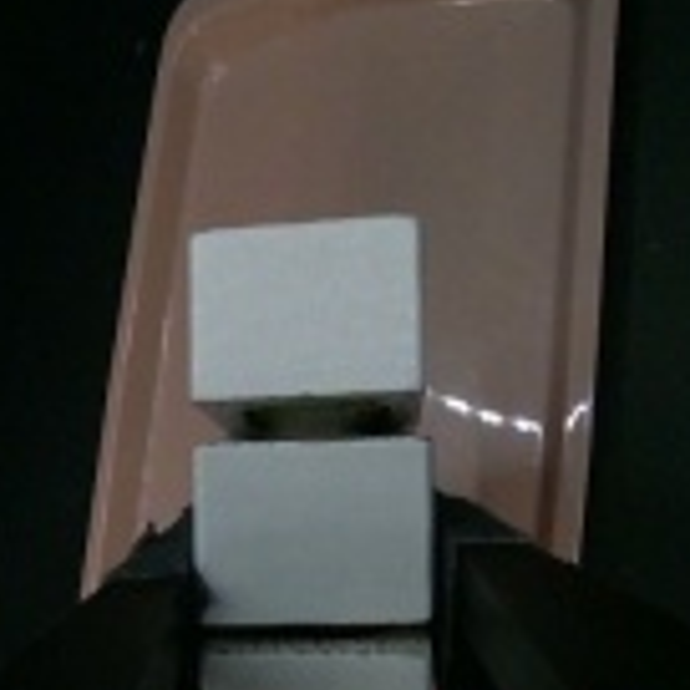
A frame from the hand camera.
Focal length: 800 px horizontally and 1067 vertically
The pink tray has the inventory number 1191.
1. Relative to the camera, is the surface at (367, 682) farther off than the spot at (388, 98)? Answer in JSON.
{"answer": false}
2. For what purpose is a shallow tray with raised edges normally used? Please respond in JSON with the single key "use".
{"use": "holding or carrying items"}
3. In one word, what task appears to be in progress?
Stacking
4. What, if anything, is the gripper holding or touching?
A white block
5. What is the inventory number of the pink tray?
1191
